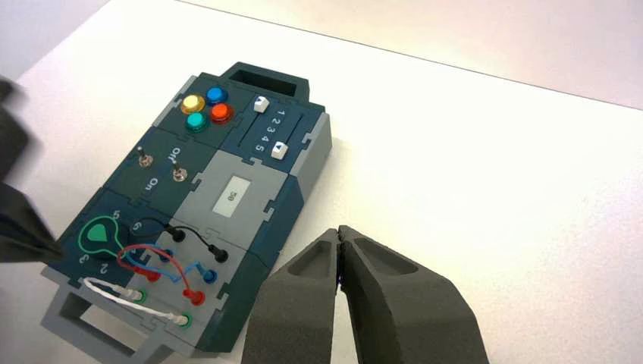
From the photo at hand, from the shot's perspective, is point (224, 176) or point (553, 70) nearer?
point (224, 176)

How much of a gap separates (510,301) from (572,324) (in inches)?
2.51

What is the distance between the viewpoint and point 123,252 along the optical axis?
1.128 ft

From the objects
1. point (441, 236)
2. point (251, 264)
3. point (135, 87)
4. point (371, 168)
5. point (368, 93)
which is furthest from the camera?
point (135, 87)

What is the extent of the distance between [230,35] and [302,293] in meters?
0.68

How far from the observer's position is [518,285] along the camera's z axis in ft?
1.25

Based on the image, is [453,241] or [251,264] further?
[453,241]

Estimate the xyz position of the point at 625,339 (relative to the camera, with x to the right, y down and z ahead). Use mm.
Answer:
(331, 167, 346)

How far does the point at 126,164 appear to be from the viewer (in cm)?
40.4

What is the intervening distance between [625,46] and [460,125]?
8.71 inches

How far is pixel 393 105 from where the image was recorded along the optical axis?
52.6 cm

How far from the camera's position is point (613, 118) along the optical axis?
47.9 cm

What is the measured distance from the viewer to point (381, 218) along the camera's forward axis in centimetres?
43.5

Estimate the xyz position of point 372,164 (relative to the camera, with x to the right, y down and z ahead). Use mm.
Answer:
(83, -28, 476)

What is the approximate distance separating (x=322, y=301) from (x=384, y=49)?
23.53 inches

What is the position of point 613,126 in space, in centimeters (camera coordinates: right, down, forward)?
(43.9, -8.5, 47.2)

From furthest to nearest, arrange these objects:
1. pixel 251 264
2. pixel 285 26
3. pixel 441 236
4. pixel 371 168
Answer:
pixel 285 26 > pixel 371 168 > pixel 441 236 > pixel 251 264

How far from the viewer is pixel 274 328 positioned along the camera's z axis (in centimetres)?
7.0

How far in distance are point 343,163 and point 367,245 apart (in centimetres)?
37.2

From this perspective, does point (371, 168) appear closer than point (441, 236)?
No

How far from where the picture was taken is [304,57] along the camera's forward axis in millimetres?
598

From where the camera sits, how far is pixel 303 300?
7.4 cm

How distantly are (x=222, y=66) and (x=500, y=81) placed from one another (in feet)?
1.61
